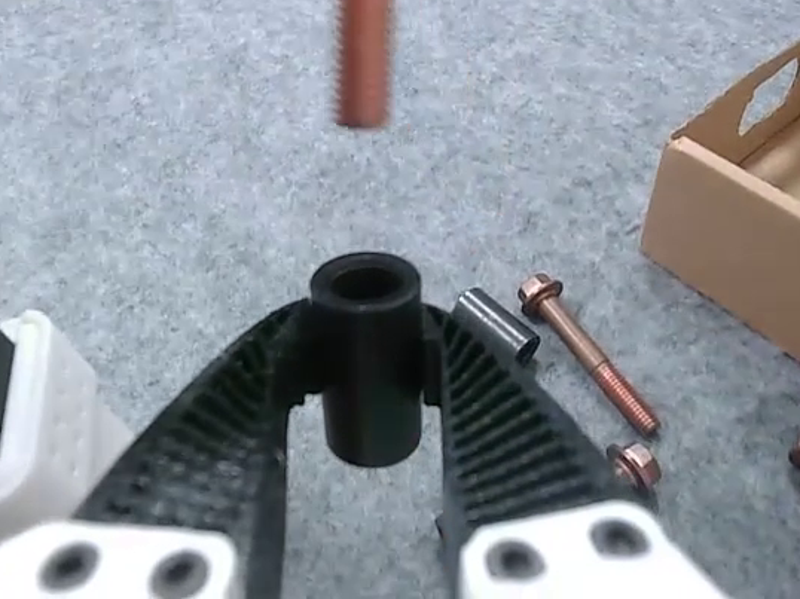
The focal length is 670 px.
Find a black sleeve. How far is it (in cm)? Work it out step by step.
Position in the image: (368, 361)
Edges: (360, 253), (368, 467)
Size in the image = sqrt((368 - 360)^2 + (467 - 253)^2) = 214 px
Actual size: about 4.2 cm
Distance from the camera = focal length * actual size / size in the image = 670 * 4.2 / 214 = 13.1 cm
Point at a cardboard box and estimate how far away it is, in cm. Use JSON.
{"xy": [776, 228], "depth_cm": 22.8}
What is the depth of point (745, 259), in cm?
24.7
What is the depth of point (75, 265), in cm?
32.6
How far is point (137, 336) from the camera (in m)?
0.293
